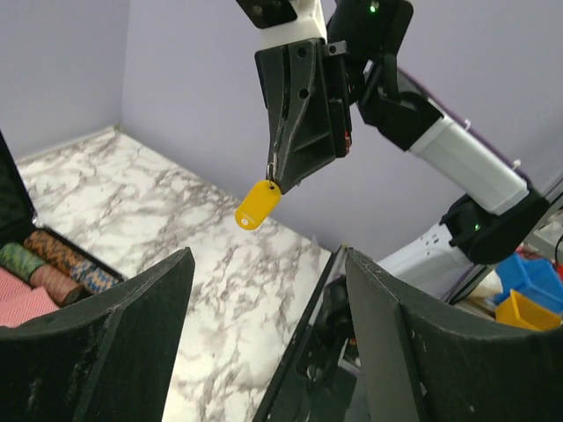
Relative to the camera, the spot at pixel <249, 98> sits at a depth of 838 millimeters.
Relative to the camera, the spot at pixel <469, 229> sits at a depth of 477 millimeters.
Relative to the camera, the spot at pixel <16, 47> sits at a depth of 662 millimeters.
